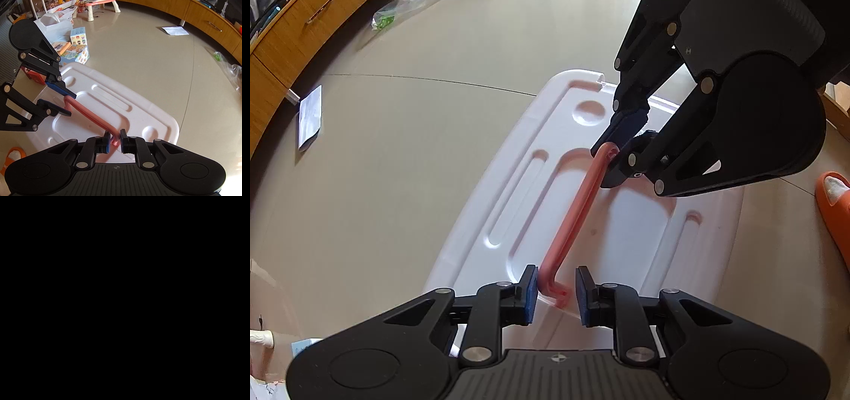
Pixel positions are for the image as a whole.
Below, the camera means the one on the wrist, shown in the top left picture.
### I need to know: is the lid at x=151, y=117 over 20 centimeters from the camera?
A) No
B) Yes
A)

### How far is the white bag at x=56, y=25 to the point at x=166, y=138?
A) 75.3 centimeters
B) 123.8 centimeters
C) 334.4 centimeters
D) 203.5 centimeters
A)

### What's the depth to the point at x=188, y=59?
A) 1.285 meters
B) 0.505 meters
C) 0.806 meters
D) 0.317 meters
B)

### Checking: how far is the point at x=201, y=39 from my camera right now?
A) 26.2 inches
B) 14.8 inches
A)

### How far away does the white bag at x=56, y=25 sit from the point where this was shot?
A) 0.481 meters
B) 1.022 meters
A)

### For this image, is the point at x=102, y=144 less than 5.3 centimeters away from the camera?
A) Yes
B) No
B)

